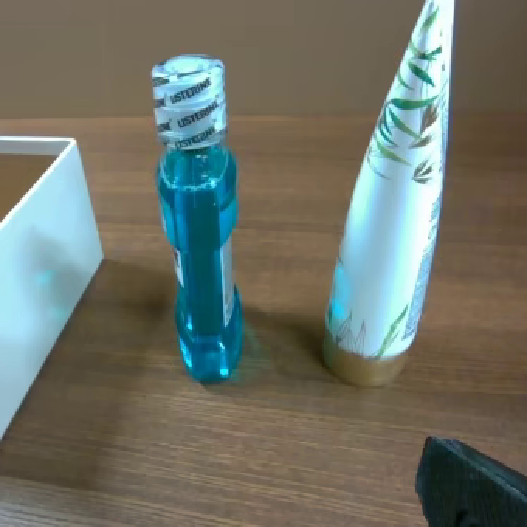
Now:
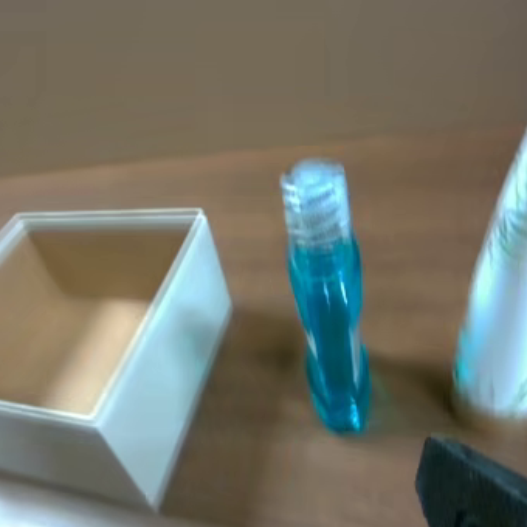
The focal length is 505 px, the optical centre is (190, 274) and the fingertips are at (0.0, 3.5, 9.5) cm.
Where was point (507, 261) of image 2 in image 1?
[385, 164]
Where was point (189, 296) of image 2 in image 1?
[50, 226]
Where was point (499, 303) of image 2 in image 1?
[375, 217]
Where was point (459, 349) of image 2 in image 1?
[334, 286]
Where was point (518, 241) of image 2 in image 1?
[398, 137]
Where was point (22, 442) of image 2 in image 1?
out of view
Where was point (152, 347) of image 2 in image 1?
out of view
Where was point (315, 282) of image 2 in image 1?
[184, 190]
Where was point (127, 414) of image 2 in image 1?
out of view
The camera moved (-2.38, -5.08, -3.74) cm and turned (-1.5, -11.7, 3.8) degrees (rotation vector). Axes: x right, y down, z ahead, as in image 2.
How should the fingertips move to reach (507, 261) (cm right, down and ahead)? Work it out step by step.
Match in image 1: (385, 164)
Lens distortion: small
Corrected for the turn = (385, 164) rotated by (1.5, 11.7, -3.8) degrees = (508, 119)
Disparity in y = 119 - 261 = -142 px
Pixels from centre = 119 - 274 = -155 px
Depth = (focal length × move down - pixels from centre × move ahead) / disparity = (505 × (-5.08) - (-155) × (-3.74)) / (-142) = (-2565.4 - 579.7) / (-142) = -3145.1 / (-142) = 22.1 cm
Right of the camera ≈ 14.0 cm
Down from the camera ≈ -0.6 cm
From the fingertips = (right, down, depth) - fingertips = (14.0, -0.6, 22.1) - (0.0, 3.5, 9.5) = (14.0, -4.1, 12.6) cm
Between the fingers? no
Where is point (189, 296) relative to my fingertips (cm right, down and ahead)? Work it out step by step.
Match in image 1: (50, 226)
Lens distortion: small
Corrected for the turn = (50, 226) rotated by (1.5, 11.7, -3.8) degrees = (153, 220)
Disparity in y = 220 - 296 = -76 px
Pixels from centre = 220 - 274 = -54 px
Depth = (focal length × move down - pixels from centre × move ahead) / disparity = (505 × (-5.08) - (-54) × (-3.74)) / (-76) = (-2565.4 - 201.96) / (-76) = -2767.36 / (-76) = 36.4 cm
Right of the camera = (x - centre x) × depth / focal length = (189 - 190) × 36.4 / 505 = -0.1 cm
Down from the camera = (y - centre y) × depth / focal length = (296 - 274) × 36.4 / 505 = 1.6 cm
From the fingertips = (right, down, depth) - fingertips = (-0.1, 1.6, 36.4) - (0.0, 3.5, 9.5) = (-0.1, -1.9, 26.9) cm
Between the fingers? no
